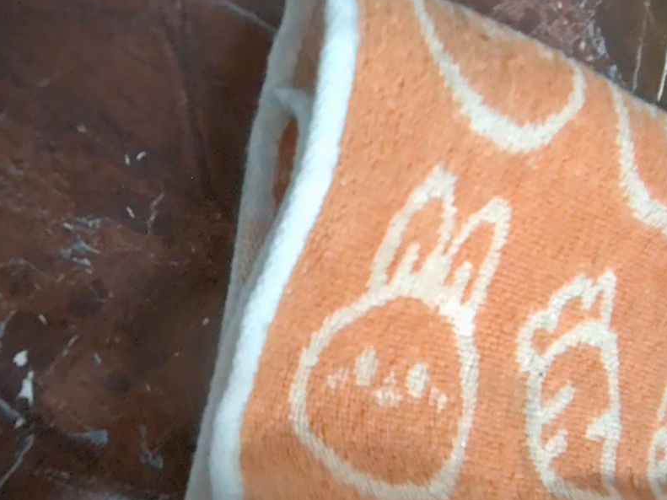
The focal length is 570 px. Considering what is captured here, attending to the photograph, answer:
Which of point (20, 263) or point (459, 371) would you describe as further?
point (459, 371)

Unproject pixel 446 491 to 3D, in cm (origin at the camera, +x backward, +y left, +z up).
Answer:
(-12.6, -2.2, -4.8)

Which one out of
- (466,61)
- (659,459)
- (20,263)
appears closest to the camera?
(20,263)

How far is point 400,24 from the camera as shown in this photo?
0.11 metres

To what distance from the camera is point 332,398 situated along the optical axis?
4.40 inches

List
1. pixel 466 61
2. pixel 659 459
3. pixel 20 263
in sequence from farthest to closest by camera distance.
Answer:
pixel 659 459 > pixel 466 61 > pixel 20 263

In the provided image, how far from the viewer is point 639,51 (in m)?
0.19

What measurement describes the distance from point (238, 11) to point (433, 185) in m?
0.05

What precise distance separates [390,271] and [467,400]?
3.8 centimetres

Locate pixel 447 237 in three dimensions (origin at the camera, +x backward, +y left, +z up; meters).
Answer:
(-0.123, -0.021, 0.002)

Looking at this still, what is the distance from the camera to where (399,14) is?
4.21 inches

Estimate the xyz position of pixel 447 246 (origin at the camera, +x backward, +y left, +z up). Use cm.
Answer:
(-12.4, -2.1, 0.0)

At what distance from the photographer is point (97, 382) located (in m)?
0.10

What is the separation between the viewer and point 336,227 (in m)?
0.11

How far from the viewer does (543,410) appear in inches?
5.96

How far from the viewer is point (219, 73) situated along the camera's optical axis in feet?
0.38

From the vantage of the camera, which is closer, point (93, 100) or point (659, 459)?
point (93, 100)

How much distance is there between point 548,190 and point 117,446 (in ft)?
0.34

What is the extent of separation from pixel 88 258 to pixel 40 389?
25mm

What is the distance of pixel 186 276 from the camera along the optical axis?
0.373ft

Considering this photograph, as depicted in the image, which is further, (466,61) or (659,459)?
(659,459)

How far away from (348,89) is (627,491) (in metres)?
0.13

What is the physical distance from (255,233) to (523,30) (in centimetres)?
9.7
